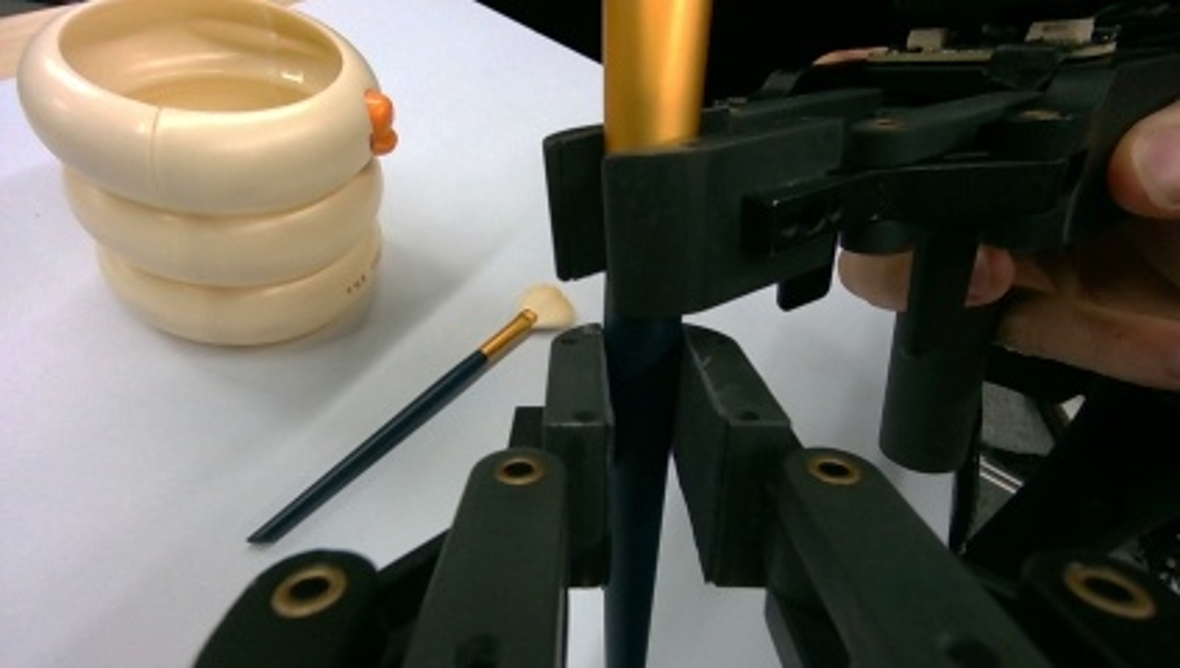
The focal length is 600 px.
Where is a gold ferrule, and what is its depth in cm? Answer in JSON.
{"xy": [652, 29], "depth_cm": 8.4}
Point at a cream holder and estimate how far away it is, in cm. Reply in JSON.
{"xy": [171, 146], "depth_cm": 16.5}
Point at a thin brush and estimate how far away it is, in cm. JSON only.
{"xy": [546, 313], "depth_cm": 27.7}
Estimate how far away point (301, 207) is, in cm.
20.0
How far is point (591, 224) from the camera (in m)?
0.100
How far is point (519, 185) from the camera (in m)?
0.350
